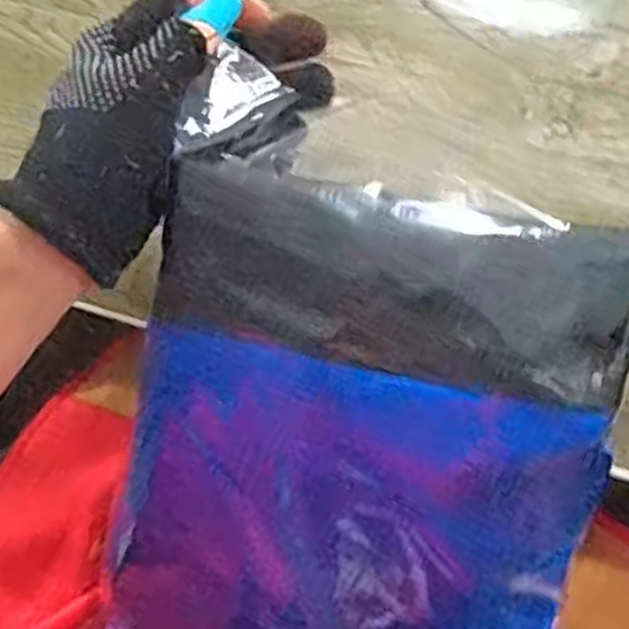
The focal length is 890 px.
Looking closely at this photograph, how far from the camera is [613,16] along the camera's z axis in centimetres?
47.0

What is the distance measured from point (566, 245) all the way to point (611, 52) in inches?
7.13

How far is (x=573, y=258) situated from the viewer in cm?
34.2

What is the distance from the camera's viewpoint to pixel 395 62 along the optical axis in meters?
0.465

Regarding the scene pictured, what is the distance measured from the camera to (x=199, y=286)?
0.359m

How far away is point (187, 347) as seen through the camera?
1.213 ft

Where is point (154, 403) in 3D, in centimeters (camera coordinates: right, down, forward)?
(-6.7, 3.5, 38.2)

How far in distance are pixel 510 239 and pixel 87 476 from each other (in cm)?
25.6

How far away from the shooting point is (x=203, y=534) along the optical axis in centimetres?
40.3

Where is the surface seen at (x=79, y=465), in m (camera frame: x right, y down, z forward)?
(-0.120, 0.074, 0.477)

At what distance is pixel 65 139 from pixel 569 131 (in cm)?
26.8

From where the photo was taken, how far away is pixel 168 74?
0.320 metres

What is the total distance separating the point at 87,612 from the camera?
0.464 m

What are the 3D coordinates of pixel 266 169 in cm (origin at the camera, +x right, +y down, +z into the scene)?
(-1.9, -5.8, 34.7)

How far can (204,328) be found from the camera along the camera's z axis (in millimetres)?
367
